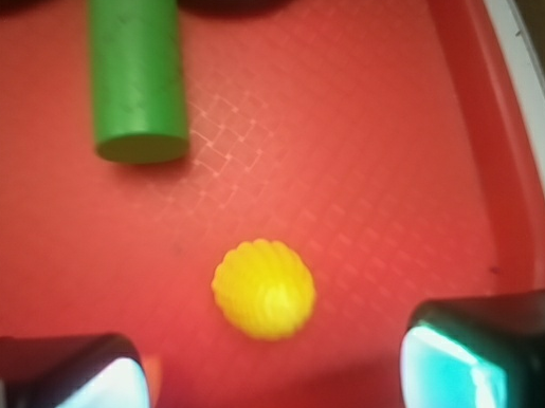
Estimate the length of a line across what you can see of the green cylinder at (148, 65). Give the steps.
Physical size: about 2.8 cm
Endpoints: (90, 69), (183, 64)
Size in the image = sqrt((183 - 90)^2 + (69 - 64)^2) = 93 px
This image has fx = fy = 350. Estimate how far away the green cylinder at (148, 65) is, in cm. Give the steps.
Distance = focal length * physical size / size in the image = 350 * 2.8 / 93 = 10.5 cm
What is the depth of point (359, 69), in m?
0.142
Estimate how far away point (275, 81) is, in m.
0.135
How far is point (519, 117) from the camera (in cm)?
13.9
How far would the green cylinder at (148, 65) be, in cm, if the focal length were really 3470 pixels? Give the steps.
Distance = focal length * physical size / size in the image = 3470 * 2.8 / 93 = 104.5 cm
